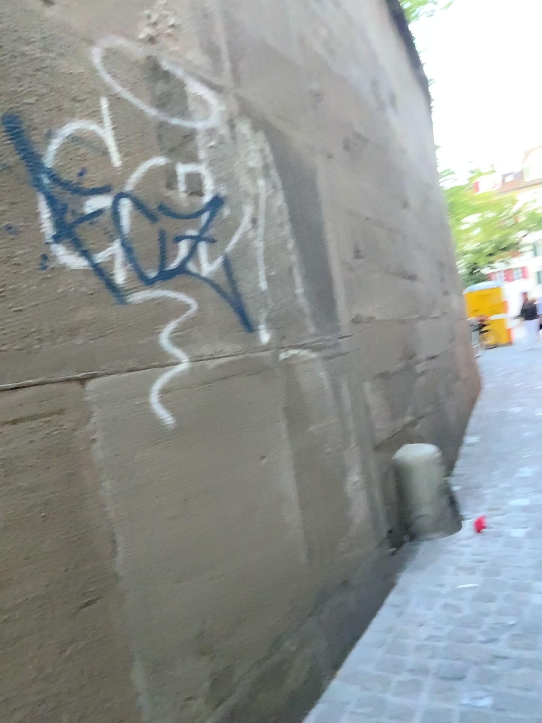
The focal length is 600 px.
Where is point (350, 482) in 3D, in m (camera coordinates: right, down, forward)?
(0.34, 0.54, 2.54)

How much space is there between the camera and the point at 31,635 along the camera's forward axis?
45.2 inches

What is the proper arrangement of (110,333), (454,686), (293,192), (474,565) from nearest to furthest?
(110,333) < (454,686) < (293,192) < (474,565)

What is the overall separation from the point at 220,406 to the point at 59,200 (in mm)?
743

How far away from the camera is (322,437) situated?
230cm

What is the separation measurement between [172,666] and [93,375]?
73 centimetres

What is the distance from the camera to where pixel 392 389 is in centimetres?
349

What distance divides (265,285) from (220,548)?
2.92 ft

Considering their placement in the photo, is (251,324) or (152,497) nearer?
(152,497)

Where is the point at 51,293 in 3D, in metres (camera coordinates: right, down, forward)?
(-0.47, -0.13, 1.30)

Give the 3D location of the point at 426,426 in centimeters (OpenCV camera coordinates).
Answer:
(97, 45, 373)

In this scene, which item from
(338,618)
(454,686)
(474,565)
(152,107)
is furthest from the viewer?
(474,565)

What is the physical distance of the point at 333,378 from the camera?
8.25 feet

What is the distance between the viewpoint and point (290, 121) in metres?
2.52

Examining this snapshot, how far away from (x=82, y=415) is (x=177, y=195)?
0.77 m

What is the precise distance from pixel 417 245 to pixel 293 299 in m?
2.16

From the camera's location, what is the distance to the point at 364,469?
260 centimetres

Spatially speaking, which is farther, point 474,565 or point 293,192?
point 474,565

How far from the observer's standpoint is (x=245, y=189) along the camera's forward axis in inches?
82.3

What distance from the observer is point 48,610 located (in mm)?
1177

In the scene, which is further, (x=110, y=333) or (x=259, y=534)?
(x=259, y=534)

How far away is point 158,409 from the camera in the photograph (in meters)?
1.55

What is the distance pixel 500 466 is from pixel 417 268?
4.84 feet
